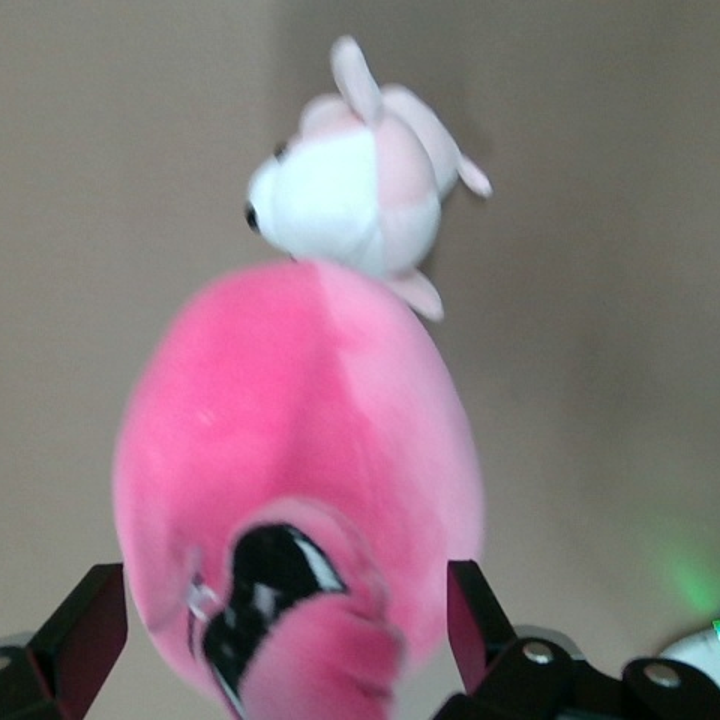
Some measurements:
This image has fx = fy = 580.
Where in the image do you see a pale pink-and-white puppy plush, and how far from the camera (in inches)? It may not be in the frame, in which case answer "none". -> (359, 189), 12.3 in
Point to any toy. It may not be in the frame, in which case answer "none". -> (293, 435)
